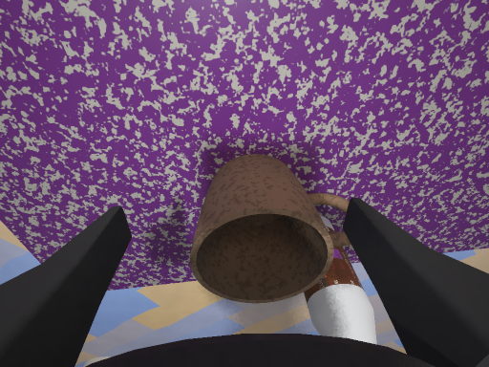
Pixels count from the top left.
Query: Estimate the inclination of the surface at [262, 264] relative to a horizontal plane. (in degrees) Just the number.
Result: 86
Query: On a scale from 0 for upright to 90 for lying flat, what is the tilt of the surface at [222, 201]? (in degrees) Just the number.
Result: 3
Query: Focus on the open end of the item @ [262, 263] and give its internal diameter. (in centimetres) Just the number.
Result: 8.4
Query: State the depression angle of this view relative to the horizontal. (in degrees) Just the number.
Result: 56
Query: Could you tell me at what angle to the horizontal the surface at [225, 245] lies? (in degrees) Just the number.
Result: 84
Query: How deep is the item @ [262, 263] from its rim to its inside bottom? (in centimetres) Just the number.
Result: 7.2
